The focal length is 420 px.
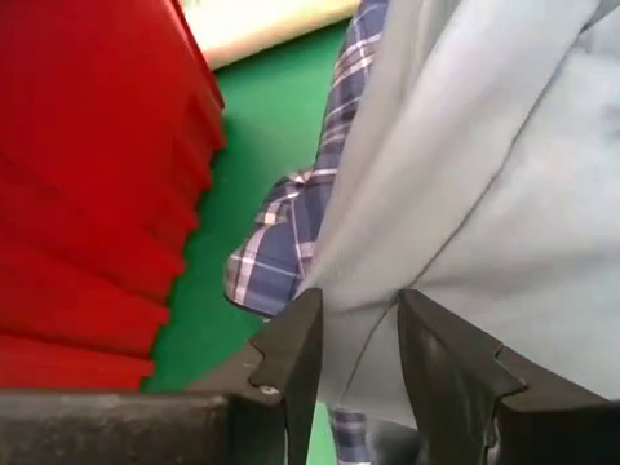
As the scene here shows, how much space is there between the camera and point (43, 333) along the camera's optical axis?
159mm

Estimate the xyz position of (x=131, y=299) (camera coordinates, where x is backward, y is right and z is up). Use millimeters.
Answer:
(-213, -92, -34)

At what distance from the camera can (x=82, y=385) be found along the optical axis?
0.610ft

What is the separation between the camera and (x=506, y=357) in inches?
2.69

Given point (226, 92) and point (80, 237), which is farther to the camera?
point (226, 92)

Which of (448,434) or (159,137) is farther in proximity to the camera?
(159,137)

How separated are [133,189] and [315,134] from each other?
13.6cm

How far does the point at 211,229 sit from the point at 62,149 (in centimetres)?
13.4

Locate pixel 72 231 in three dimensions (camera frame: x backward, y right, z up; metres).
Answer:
(-0.166, -0.095, 0.000)

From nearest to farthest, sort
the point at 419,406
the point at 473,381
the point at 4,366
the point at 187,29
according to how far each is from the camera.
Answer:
1. the point at 473,381
2. the point at 419,406
3. the point at 4,366
4. the point at 187,29

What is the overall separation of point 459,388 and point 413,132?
2.74 inches

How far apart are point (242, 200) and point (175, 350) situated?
0.106 metres

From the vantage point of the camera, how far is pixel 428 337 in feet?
0.269

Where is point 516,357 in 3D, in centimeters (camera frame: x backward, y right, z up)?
(-6.9, 3.4, -2.1)

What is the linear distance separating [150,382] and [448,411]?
0.221 m

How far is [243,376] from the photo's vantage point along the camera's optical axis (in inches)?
2.42

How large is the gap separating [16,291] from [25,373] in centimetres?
3.4

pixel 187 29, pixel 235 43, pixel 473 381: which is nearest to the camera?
pixel 473 381

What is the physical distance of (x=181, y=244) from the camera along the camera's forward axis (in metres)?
0.265

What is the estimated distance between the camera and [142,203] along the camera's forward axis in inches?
8.39

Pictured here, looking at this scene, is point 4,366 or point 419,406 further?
point 4,366

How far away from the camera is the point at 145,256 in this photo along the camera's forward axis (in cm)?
22.2

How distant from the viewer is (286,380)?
62 millimetres
